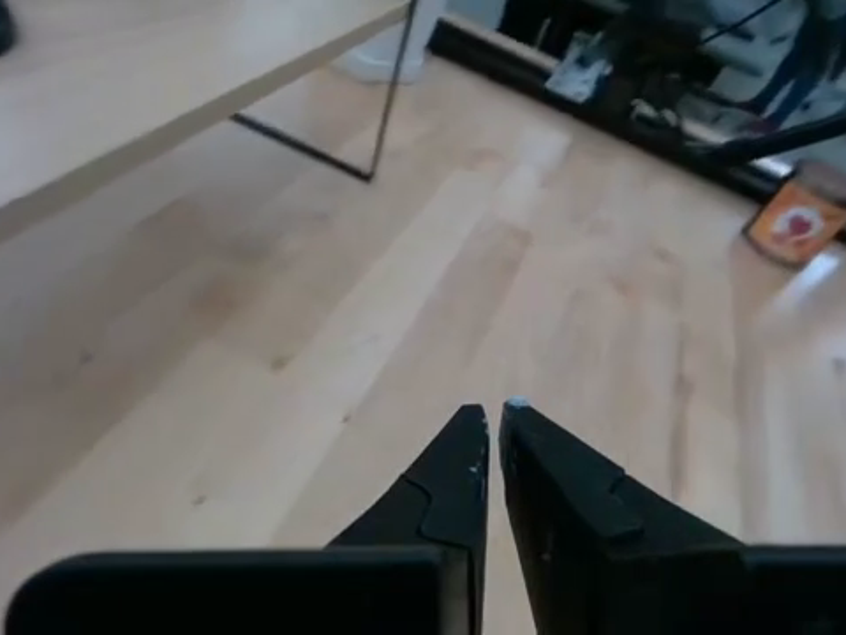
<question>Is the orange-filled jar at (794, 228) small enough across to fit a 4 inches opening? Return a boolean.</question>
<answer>true</answer>
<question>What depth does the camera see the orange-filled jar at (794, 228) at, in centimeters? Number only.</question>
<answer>57.2</answer>
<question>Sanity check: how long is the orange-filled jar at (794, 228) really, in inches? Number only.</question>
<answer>4.2</answer>
